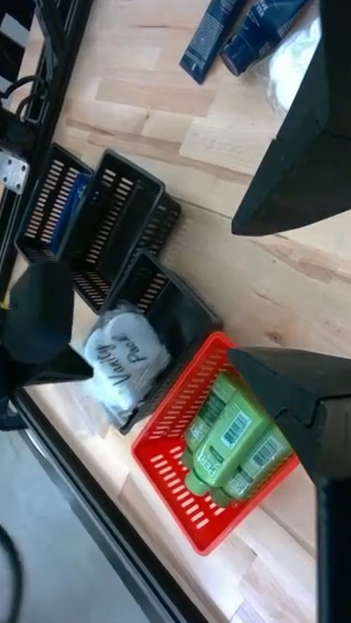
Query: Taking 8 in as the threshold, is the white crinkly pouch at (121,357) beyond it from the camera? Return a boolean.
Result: True
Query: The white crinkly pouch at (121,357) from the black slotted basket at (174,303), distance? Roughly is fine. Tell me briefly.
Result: Roughly 3 in.
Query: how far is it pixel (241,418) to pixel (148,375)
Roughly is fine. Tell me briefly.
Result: Approximately 5 in.
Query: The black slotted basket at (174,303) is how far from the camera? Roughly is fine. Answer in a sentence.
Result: It's 15 in away.
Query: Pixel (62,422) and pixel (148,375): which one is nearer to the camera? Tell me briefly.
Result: Closer: pixel (148,375)
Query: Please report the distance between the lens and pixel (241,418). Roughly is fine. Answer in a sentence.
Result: It's 11 in away.
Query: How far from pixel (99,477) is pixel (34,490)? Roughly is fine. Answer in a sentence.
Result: It's about 78 in.
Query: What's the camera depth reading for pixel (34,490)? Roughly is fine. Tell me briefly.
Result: Somewhere near 82 in.
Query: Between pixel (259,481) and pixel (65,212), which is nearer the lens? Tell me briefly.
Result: Looks like pixel (259,481).
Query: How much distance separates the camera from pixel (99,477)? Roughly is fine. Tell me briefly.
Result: 17 in, roughly.
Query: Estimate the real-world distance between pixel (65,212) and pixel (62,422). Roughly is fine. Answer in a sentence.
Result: They're about 12 in apart.
